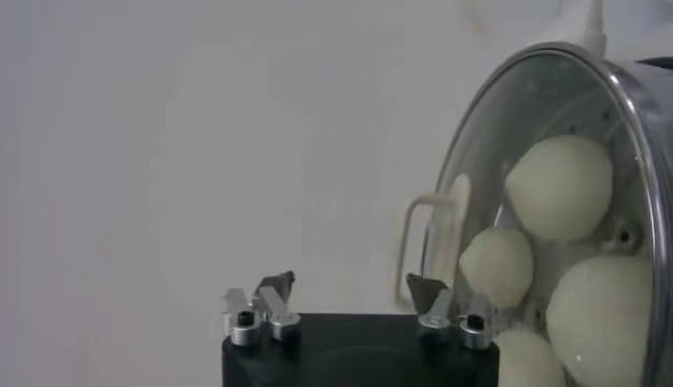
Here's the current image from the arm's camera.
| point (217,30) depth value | 57.8 centimeters |
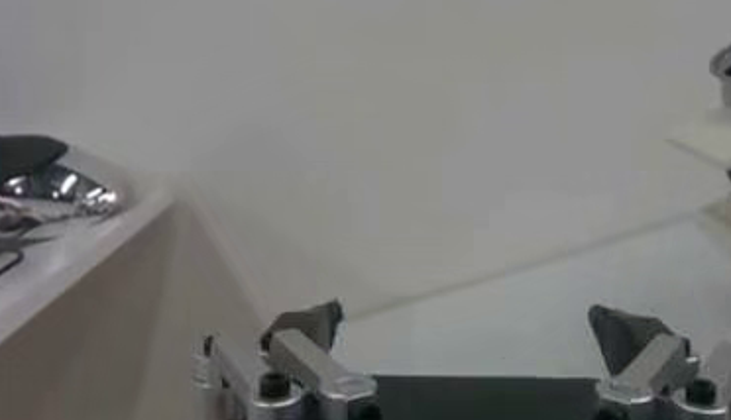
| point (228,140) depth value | 71.0 centimeters |
